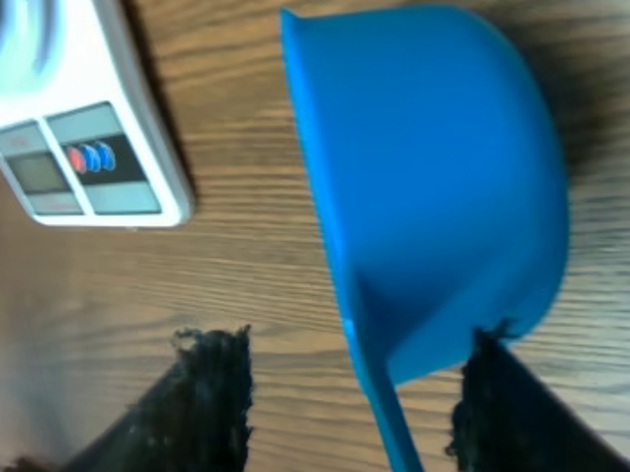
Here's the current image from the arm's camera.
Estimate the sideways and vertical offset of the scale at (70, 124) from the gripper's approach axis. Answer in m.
left 0.137 m, down 0.030 m

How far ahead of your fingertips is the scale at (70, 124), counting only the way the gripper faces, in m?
0.177 m

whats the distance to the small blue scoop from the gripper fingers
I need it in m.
0.036 m

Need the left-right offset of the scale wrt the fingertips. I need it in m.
left 0.137 m

